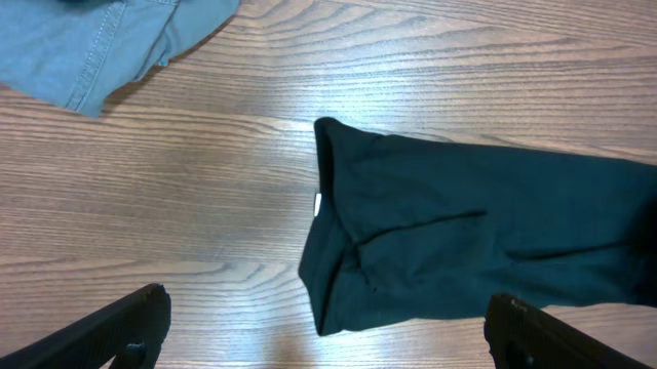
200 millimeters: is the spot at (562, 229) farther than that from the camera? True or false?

True.

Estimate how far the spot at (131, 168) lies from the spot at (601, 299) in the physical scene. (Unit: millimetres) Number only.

587

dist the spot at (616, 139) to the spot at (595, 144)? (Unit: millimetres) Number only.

29

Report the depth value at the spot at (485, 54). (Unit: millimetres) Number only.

369

